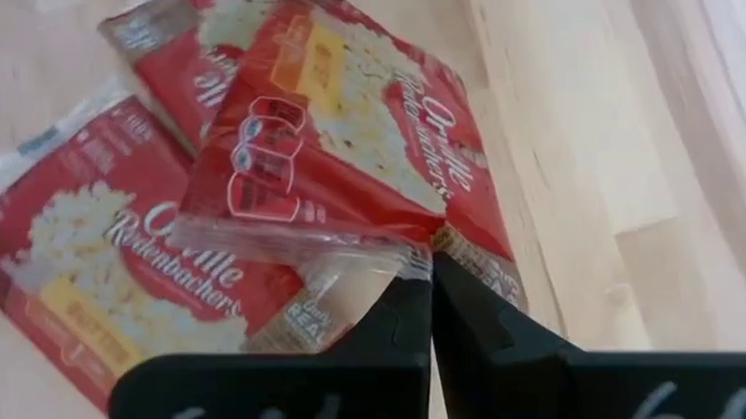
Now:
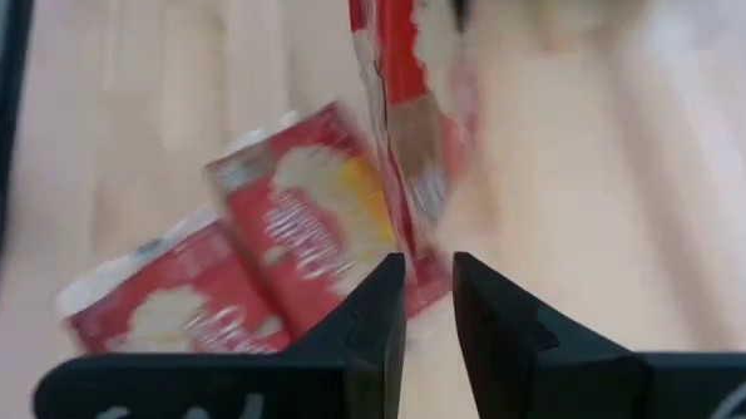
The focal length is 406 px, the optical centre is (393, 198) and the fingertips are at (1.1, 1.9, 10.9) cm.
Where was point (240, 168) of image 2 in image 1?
[147, 24]
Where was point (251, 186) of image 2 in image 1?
[165, 47]
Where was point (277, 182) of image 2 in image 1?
[201, 40]
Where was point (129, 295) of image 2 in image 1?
[24, 201]
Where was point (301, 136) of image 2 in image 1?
out of view
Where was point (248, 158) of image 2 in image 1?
[157, 12]
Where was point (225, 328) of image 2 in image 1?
[161, 229]
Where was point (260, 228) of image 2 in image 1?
[186, 101]
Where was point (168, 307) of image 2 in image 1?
[81, 211]
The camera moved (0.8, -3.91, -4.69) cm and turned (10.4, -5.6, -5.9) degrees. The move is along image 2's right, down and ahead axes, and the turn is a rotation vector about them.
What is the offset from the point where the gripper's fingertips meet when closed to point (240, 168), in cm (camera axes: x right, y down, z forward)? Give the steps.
Same point in image 1: (147, 24)
Lens distortion: small
Without the rotation = (147, 24) rotated by (-10.4, 5.6, 5.9) degrees = (224, 92)
Disparity in y = 92 − 168 = -76 px
Pixels from centre = 92 − 198 = -106 px
Depth = (focal length × move down − pixels from centre × move ahead) / disparity = (406 × (-3.91) − (-106) × (-4.69)) / (-76) = (-1587.46 − 497.14) / (-76) = -2084.6 / (-76) = 27.4 cm
Right of the camera = (x − centre x) × depth / focal length = (240 − 393) × 27.4 / 406 = -10.3 cm
Down from the camera = (y − centre y) × depth / focal length = (168 − 198) × 27.4 / 406 = -2.0 cm
Offset = (right, down, depth) − fingertips = (-10.3, -2.0, 27.4) − (1.1, 1.9, 10.9) = (-11.4, -3.9, 16.5) cm
Between the fingers? no
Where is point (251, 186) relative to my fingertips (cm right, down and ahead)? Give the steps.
Same point in image 1: (165, 47)
Lens distortion: small
Without the rotation = (165, 47) rotated by (-10.4, 5.6, 5.9) degrees = (236, 113)
Disparity in y = 113 − 186 = -73 px
Pixels from centre = 113 − 198 = -85 px
Depth = (focal length × move down − pixels from centre × move ahead) / disparity = (406 × (-3.91) − (-85) × (-4.69)) / (-73) = (-1587.46 − 398.65) / (-73) = -1986.11 / (-73) = 27.2 cm
Right of the camera = (x − centre x) × depth / focal length = (251 − 393) × 27.2 / 406 = -9.5 cm
Down from the camera = (y − centre y) × depth / focal length = (186 − 198) × 27.2 / 406 = -0.8 cm
Offset = (right, down, depth) − fingertips = (-9.5, -0.8, 27.2) − (1.1, 1.9, 10.9) = (-10.6, -2.7, 16.3) cm
Between the fingers? no
